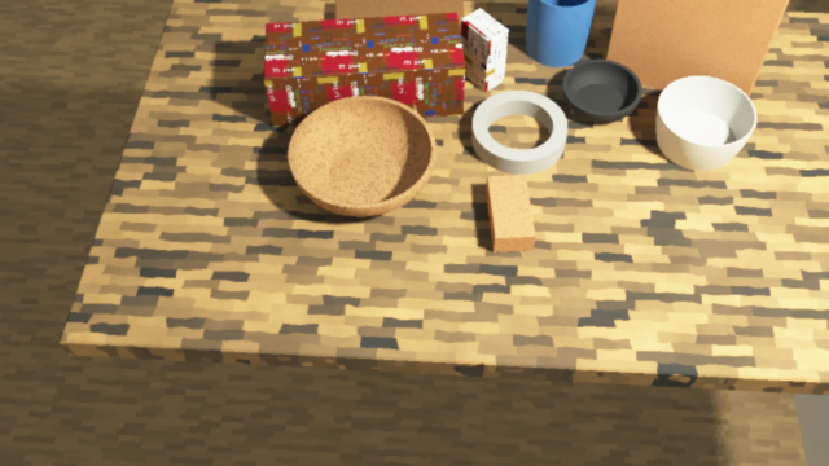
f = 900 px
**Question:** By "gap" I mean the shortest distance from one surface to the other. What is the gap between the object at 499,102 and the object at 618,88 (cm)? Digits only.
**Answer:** 1.3

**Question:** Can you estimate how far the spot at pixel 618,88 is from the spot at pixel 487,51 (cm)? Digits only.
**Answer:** 17.0

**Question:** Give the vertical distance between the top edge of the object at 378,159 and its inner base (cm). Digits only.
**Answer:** 4.3

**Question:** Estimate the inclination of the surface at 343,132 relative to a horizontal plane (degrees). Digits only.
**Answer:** 38

